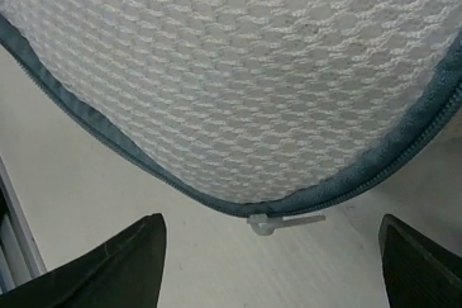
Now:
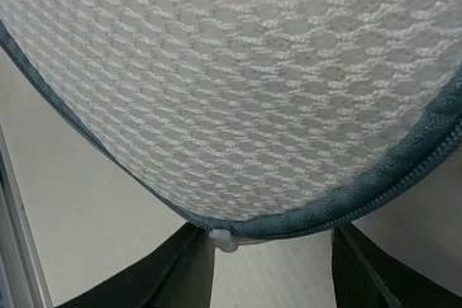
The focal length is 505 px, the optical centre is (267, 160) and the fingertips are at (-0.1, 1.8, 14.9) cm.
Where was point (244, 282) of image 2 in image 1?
[250, 281]
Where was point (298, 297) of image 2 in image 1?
[299, 289]
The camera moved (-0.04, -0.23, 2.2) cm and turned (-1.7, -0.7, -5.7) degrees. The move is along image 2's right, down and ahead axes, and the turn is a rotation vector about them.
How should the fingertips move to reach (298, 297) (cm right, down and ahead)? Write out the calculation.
Same point in image 1: (299, 289)
Lens distortion: small
With the camera's turn undone = (299, 289) rotated by (1.7, 0.7, 5.7) degrees = (293, 276)
Disparity in y = 276 - 297 = -21 px
Pixels from centre = 276 - 160 = 116 px
Depth = (focal length * move down - pixels from centre * move ahead) / disparity = (505 * (-0.23) - 116 * 2.2) / (-21) = (-116.15 - 255.2) / (-21) = -371.35 / (-21) = 17.7 cm
Right of the camera = (x - centre x) * depth / focal length = (298 - 267) * 17.7 / 505 = 1.1 cm
Down from the camera = (y - centre y) * depth / focal length = (297 - 160) * 17.7 / 505 = 4.8 cm
From the fingertips = (right, down, depth) - fingertips = (1.1, 4.8, 17.7) - (-0.1, 1.8, 14.9) = (1.2, 3.0, 2.8) cm
Is that point where the fingertips would close? no
